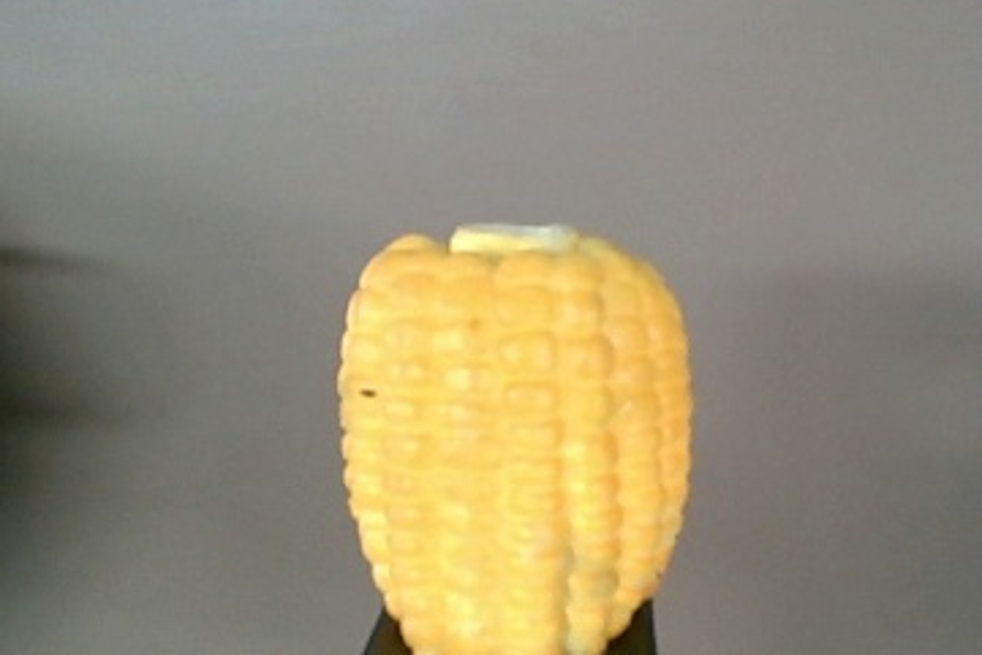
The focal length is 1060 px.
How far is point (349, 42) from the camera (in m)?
0.389
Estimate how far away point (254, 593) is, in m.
0.437
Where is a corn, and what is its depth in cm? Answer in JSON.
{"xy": [512, 354], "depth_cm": 12.8}
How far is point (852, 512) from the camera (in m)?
0.388
